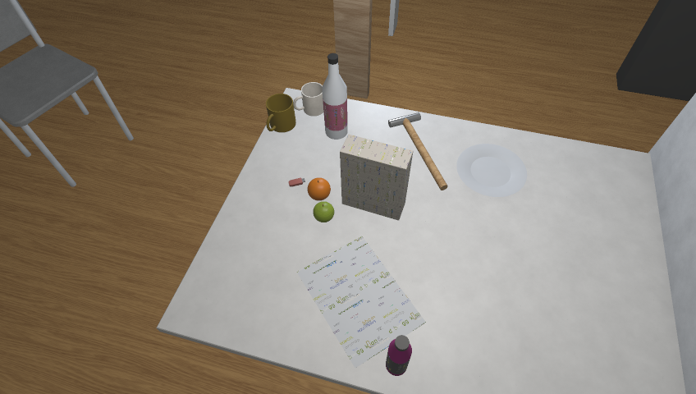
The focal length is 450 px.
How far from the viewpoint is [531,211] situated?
1.315 metres

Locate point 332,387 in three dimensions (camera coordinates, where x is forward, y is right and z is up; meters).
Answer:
(1.709, -0.058, -0.724)

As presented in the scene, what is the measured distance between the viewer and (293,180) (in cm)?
138.0

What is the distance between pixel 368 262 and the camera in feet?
4.017

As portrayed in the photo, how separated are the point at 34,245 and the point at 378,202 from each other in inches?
69.77

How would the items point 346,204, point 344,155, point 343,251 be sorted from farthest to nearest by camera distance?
point 346,204 > point 343,251 > point 344,155

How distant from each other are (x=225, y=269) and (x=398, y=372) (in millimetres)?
529

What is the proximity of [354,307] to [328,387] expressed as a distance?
0.719 metres

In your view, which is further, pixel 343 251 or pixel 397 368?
pixel 343 251

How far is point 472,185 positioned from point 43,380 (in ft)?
5.795

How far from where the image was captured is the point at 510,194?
1333 mm

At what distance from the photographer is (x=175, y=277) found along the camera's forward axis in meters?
1.989

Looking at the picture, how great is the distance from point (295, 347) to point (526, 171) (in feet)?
2.828

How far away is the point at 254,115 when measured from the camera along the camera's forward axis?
258.4 centimetres

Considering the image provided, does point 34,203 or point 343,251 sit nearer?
point 343,251

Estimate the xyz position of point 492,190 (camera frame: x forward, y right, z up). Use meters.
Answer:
(1.350, 0.433, 0.021)

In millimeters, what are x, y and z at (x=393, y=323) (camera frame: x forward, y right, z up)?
(1122, 114, -317)

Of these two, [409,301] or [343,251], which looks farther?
[343,251]

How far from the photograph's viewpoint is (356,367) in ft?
3.483

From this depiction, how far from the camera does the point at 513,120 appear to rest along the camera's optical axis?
2.532 m

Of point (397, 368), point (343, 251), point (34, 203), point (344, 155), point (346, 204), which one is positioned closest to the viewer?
point (397, 368)

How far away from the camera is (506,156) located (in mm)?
1426

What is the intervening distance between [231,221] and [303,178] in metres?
0.251
